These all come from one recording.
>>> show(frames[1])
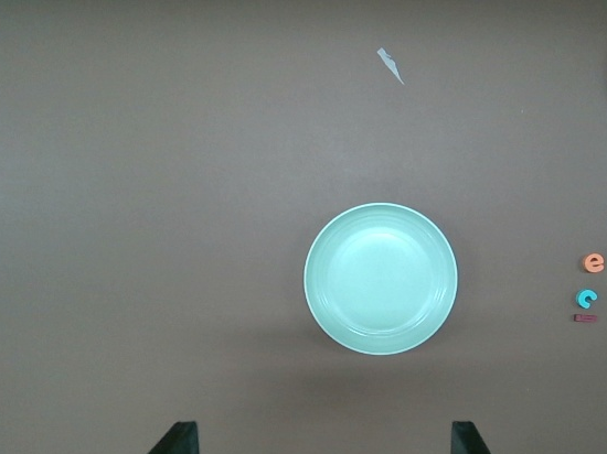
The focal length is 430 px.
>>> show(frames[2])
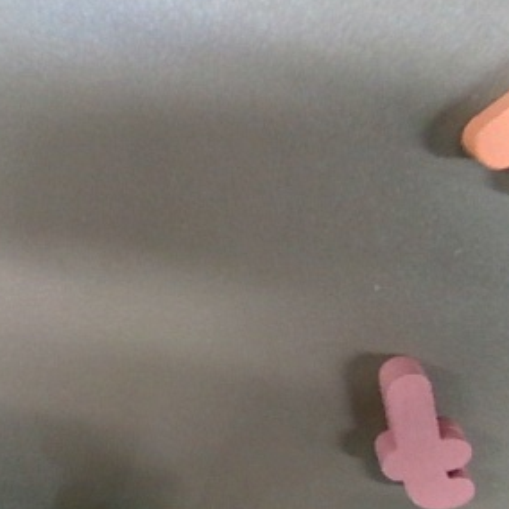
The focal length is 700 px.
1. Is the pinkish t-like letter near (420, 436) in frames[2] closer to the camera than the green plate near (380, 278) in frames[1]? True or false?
True.
